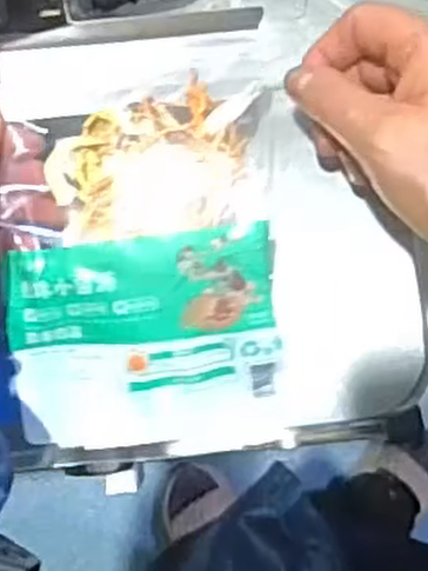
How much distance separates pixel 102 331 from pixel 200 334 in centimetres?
4.2

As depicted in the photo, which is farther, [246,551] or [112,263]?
[246,551]

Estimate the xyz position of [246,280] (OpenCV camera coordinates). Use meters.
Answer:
(0.013, -0.002, 0.365)

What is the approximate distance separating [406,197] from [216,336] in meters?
0.10

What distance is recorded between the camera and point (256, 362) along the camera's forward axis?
0.38 meters

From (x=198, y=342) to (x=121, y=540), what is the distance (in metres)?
0.94

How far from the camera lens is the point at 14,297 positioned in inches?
14.86

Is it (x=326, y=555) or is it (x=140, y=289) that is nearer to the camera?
(x=140, y=289)

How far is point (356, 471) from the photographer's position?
4.148 ft

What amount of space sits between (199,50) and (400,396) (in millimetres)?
289

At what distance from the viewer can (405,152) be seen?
12.65 inches

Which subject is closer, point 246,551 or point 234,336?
point 234,336

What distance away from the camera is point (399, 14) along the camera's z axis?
343 millimetres

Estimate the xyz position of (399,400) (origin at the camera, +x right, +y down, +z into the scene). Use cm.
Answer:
(8.3, 5.2, 40.4)

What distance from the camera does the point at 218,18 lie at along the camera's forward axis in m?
0.38

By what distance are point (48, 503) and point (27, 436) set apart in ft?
2.90

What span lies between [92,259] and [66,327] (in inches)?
1.36

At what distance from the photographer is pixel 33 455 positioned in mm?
426

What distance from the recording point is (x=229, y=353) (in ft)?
1.23

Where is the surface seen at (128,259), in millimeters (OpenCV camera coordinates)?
(-36, -11, 366)

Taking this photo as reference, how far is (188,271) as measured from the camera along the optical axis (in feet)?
1.20
